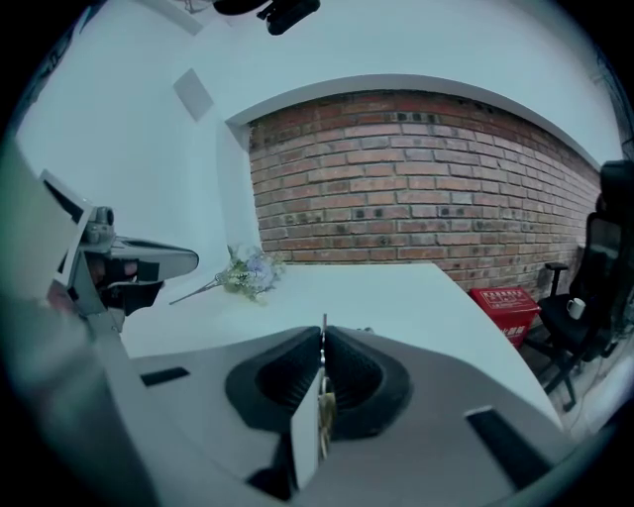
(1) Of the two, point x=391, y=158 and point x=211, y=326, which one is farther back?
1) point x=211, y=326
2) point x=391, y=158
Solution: 2) point x=391, y=158
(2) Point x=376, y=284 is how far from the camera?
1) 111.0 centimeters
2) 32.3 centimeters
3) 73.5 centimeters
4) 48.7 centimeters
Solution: 2) 32.3 centimeters
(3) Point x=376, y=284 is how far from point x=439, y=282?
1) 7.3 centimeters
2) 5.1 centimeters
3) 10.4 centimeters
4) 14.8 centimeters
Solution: 4) 14.8 centimeters
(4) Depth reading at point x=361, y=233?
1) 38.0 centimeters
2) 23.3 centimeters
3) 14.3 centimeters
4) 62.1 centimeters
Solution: 4) 62.1 centimeters
